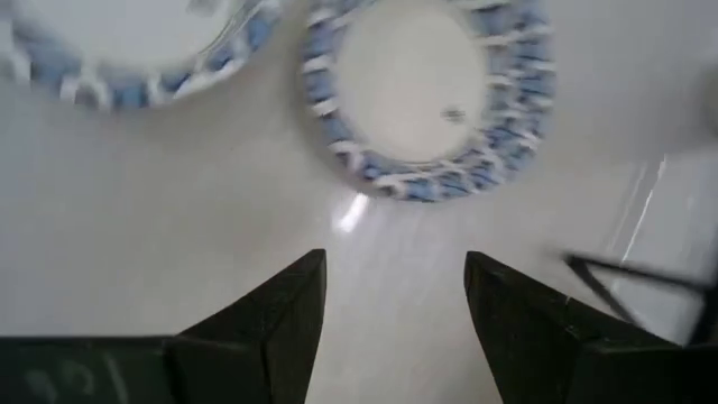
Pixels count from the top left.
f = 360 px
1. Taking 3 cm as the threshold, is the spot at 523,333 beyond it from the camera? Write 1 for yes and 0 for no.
1
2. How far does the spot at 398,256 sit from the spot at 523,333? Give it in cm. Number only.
20.5
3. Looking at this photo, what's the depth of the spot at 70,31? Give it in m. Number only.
0.206
